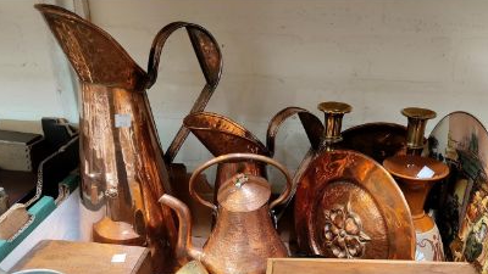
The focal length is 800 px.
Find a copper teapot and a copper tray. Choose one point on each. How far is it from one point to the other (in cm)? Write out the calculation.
Copper teapot: pixel (234, 225), depth: about 106.5 cm
Copper tray: pixel (351, 210), depth: about 106.7 cm
Difference in the image plane: about 15.8 cm
Depth difference = 106.7 - 106.5 = 0.2 cm
Total distance = sqrt(difference in the image plane^2 + depth difference^2) = sqrt(15.8^2 + 0.2^2) = 15.8 cm
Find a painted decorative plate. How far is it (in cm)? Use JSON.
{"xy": [472, 197], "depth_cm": 108.3}
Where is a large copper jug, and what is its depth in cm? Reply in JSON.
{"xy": [126, 132], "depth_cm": 109.7}
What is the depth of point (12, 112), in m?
1.428
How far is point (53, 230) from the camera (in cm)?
119.0
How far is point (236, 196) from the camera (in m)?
1.061
